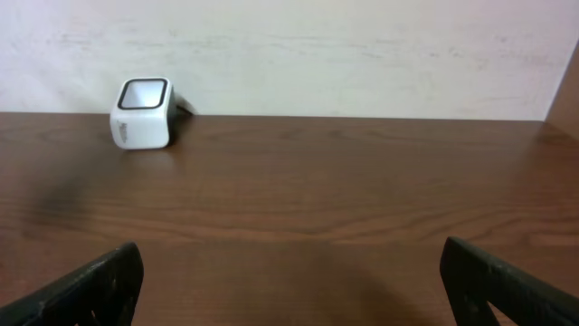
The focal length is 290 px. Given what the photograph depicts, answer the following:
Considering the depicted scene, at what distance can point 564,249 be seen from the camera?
0.302 m

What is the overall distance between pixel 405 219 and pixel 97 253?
336 mm

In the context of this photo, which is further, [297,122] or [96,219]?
[297,122]

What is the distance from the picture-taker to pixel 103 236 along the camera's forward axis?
12.53 inches

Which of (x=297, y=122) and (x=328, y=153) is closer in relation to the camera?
(x=328, y=153)

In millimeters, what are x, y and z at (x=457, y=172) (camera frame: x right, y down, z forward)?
(248, 16, 425)

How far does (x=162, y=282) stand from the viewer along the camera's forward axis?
269 millimetres

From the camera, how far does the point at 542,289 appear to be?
0.206ft

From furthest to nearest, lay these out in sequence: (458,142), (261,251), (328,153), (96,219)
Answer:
(458,142) → (328,153) → (96,219) → (261,251)

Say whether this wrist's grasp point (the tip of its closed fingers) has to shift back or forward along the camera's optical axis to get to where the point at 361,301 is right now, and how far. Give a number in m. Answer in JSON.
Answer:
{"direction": "forward", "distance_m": 0.159}

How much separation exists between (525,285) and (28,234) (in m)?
0.425

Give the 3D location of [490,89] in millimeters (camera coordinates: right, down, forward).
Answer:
(388, -138, 554)

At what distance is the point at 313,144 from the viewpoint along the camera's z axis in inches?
19.53

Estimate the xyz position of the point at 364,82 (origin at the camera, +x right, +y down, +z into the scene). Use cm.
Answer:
(14.6, -14.9, 55.5)

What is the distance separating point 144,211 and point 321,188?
0.223 meters

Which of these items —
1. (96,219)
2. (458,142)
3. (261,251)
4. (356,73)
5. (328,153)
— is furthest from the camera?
(356,73)

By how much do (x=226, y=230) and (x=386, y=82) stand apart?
410mm

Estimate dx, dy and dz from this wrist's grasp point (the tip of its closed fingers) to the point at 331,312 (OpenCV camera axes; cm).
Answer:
(3.8, 9.2, 15.1)

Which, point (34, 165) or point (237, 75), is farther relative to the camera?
point (237, 75)

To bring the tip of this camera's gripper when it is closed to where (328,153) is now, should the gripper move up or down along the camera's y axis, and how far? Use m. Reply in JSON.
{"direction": "up", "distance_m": 0.048}

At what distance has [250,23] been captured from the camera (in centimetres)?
50.9

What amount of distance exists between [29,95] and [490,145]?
2.888 feet

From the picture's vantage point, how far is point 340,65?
1.775ft

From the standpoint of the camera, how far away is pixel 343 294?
25.9cm

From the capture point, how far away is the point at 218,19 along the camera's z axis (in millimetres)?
507

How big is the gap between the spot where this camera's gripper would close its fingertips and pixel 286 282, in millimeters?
192

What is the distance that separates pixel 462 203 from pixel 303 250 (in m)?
0.217
